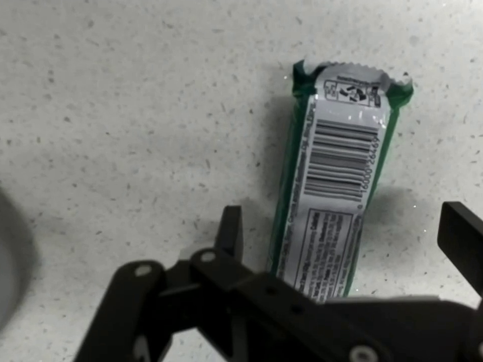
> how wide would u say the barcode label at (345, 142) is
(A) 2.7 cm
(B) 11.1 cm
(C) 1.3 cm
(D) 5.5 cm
(A)
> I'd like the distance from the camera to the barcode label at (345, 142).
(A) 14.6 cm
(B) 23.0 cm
(A)
